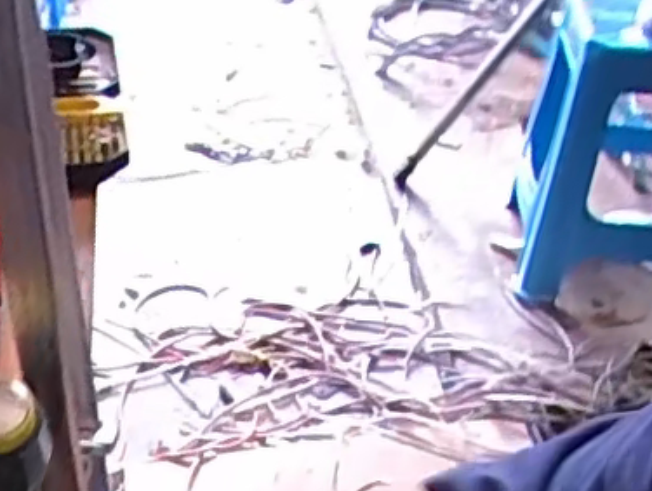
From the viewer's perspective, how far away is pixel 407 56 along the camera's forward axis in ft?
6.868

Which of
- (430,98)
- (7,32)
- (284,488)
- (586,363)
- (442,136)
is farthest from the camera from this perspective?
(430,98)

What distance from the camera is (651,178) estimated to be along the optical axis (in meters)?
1.762

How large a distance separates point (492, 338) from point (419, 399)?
0.161 metres

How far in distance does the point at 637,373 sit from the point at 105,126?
100.4cm

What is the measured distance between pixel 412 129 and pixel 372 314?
485mm

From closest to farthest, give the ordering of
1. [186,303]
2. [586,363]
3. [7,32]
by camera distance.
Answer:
[7,32] < [586,363] < [186,303]

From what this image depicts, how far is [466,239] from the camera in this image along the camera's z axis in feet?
5.540

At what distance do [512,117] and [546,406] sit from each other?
2.574 feet

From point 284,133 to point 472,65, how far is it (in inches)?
17.18

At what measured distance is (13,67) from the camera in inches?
10.78

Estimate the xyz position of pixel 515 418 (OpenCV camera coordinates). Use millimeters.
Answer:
(269, 246, 1397)

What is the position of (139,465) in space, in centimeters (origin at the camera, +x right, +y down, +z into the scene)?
(-25.7, 30.4, 135.3)

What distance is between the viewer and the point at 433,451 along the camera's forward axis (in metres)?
1.364

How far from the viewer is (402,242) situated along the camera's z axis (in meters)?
1.704

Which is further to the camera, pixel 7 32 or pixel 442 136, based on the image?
pixel 442 136

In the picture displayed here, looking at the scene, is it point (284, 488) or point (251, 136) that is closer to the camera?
point (284, 488)

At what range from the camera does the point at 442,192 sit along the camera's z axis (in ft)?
5.891

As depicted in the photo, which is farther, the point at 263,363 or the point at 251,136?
the point at 251,136

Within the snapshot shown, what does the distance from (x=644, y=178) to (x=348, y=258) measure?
0.551 metres

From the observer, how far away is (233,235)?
1.727m

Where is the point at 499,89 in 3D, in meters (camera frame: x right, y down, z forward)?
(0.354, -0.317, 2.020)

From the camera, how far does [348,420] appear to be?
4.640 ft
